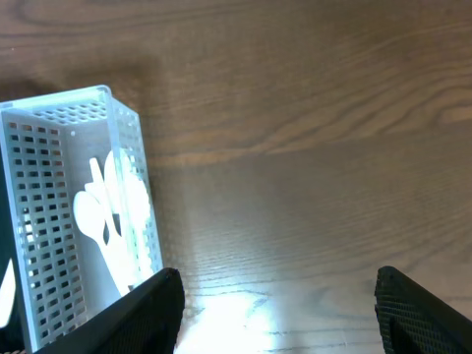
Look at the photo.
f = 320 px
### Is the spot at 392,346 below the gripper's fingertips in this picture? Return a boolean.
true

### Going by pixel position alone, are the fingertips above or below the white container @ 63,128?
below

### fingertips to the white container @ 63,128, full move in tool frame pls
left: 27.3cm, then down: 4.3cm, then forward: 32.3cm

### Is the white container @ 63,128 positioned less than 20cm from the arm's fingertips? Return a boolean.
false

